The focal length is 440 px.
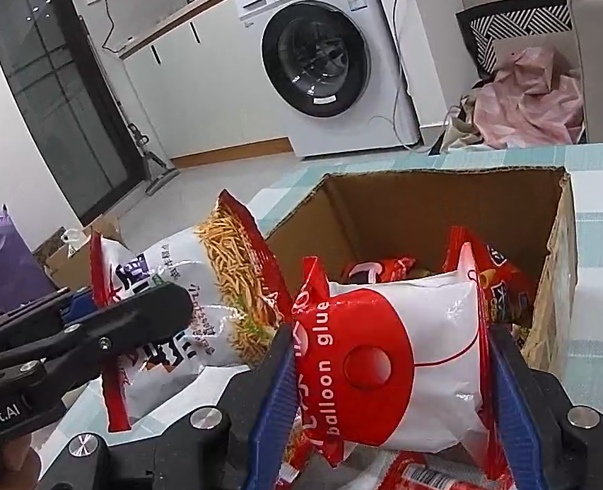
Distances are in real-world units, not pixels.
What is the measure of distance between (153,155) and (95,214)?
0.495 meters

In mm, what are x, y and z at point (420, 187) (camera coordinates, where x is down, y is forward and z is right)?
(-37, 271, 76)

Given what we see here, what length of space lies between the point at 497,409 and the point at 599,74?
110.8 centimetres

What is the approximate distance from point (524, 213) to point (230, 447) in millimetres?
222

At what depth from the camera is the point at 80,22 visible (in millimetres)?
2005

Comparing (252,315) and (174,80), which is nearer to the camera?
(252,315)

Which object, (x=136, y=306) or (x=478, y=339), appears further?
(x=136, y=306)

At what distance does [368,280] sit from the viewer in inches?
12.01

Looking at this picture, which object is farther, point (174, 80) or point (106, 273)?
point (174, 80)

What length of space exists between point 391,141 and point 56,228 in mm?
1358

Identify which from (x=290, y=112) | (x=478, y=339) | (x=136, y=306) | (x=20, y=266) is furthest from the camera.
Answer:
(x=290, y=112)

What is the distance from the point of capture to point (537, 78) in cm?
129.4

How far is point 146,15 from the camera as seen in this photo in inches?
87.58

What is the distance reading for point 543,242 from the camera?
0.234 meters

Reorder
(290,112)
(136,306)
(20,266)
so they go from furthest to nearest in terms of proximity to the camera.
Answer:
(290,112) > (20,266) > (136,306)

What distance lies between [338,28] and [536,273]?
53.17 inches

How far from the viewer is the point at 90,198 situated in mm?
2272

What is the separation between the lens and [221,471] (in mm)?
69

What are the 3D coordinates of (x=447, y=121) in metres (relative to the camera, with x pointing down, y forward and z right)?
(-0.437, 1.419, 0.503)

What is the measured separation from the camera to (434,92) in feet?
4.604

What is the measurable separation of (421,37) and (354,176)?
1233 mm

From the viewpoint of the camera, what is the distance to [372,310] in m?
0.103

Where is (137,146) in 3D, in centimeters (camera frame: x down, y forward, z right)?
(-55.7, 239.8, -98.8)
